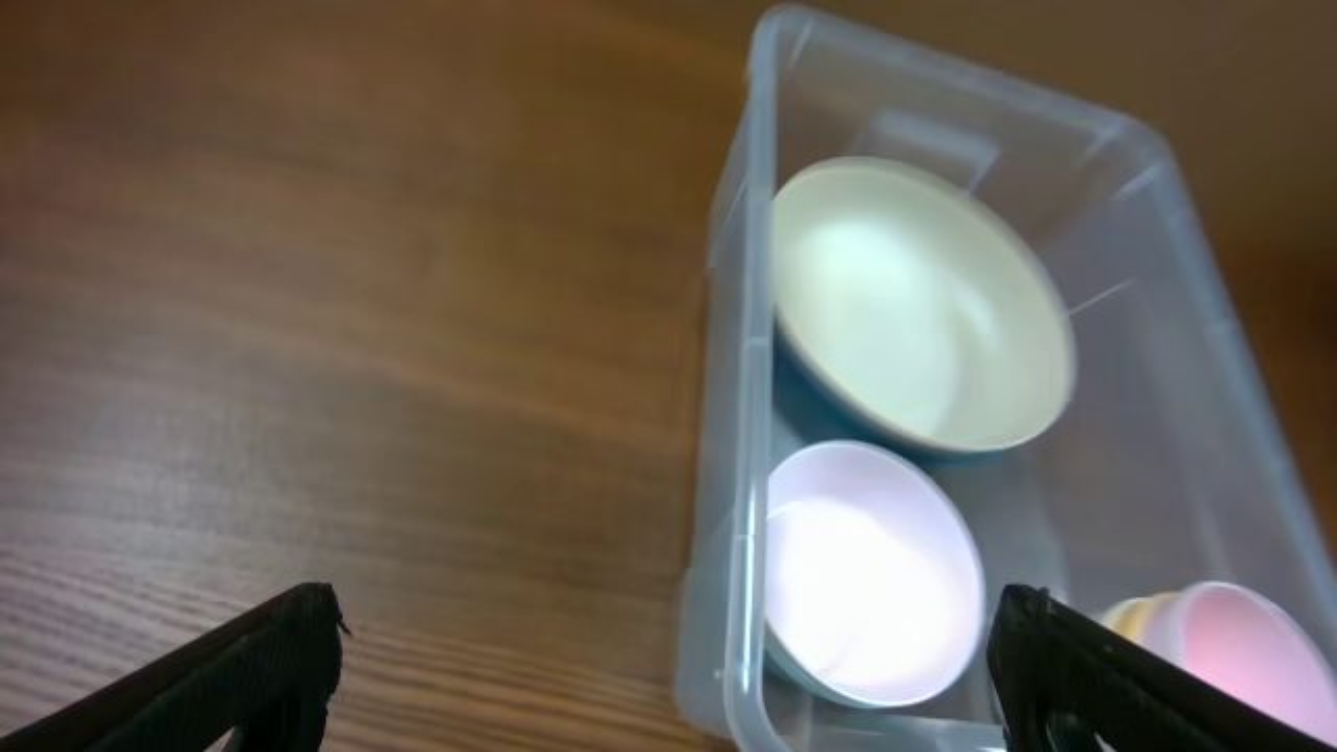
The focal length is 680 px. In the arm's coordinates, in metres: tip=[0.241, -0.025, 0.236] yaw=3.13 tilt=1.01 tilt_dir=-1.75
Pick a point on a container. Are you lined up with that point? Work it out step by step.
Container: pixel (1143, 502)
Where the gripper would land, going straight down: (520, 723)
Offset right in the image ≈ 0.335 m
Offset up in the image ≈ 0.117 m
Image right, in the arm's axes = (cos(yaw), sin(yaw)) = (cos(3.13), sin(3.13)) = (-1.000, 0.012)
Image up, in the arm's axes = (-sin(yaw), cos(yaw)) = (-0.012, -1.000)
Move = offset right × image right + offset up × image up = 0.335 × (-1.000, 0.012) + 0.117 × (-0.012, -1.000) = (-0.336, -0.113) m
New position = tip + move = (0.241, -0.025) + (-0.336, -0.113) = (-0.095, -0.138) m
Distance to move = √((-0.336)² + (-0.113)²) = 0.354 m
Lined up (within 0.02 m)? 0.354 ≥ 0.02, so no
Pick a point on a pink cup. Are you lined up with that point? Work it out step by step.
Pink cup: pixel (1218, 629)
Where the gripper would land, going straight down: (520, 723)
Offset right in the image ≈ 0.267 m
Offset up in the image ≈ 0.032 m
Image right, in the arm's axes = (cos(yaw), sin(yaw)) = (cos(3.13), sin(3.13)) = (-1.000, 0.012)
Image up, in the arm's axes = (-sin(yaw), cos(yaw)) = (-0.012, -1.000)
Move = offset right × image right + offset up × image up = 0.267 × (-1.000, 0.012) + 0.032 × (-0.012, -1.000) = (-0.267, -0.029) m
New position = tip + move = (0.241, -0.025) + (-0.267, -0.029) = (-0.026, -0.054) m
Distance to move = √((-0.267)² + (-0.029)²) = 0.269 m
Lined up (within 0.02 m)? 0.269 ≥ 0.02, so no
